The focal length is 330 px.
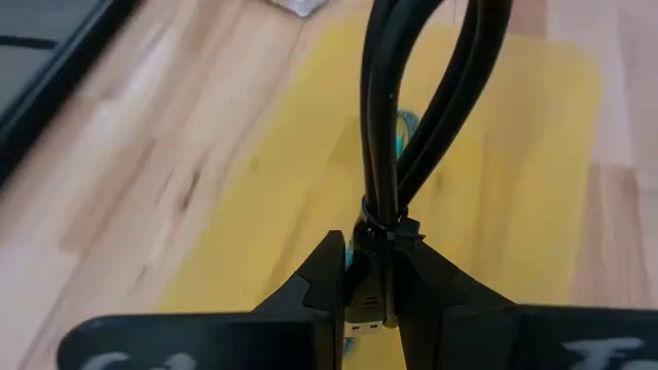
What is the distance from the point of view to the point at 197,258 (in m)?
0.198

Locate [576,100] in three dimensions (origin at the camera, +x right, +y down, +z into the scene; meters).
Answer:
(0.154, -0.056, 0.208)

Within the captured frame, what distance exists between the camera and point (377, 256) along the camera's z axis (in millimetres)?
89

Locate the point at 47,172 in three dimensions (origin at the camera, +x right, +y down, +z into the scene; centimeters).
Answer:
(-21.1, -1.2, 24.4)

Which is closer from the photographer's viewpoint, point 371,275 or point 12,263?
point 371,275

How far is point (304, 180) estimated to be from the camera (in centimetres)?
21.1

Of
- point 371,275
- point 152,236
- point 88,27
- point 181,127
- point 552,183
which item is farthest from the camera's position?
point 88,27

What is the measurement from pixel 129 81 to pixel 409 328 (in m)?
0.298

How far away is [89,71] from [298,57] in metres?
0.187

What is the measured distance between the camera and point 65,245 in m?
0.215

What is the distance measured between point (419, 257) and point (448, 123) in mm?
33

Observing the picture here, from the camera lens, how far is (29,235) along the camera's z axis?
0.222 metres

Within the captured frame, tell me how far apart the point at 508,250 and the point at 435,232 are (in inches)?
1.50

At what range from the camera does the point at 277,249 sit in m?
0.194

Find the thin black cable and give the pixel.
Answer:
(385,113)

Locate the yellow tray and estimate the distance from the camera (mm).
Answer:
[535, 207], 184 mm

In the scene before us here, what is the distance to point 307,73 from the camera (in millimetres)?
250

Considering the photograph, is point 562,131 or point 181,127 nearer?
point 562,131

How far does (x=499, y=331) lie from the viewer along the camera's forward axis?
0.042 metres
